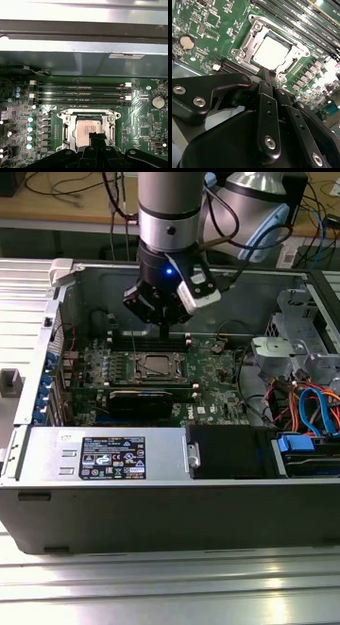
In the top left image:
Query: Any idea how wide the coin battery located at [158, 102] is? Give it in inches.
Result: 0.9
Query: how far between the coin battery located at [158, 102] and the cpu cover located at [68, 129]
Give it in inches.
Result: 5.9
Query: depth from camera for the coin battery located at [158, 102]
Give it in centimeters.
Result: 22.4
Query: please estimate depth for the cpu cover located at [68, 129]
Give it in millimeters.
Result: 216
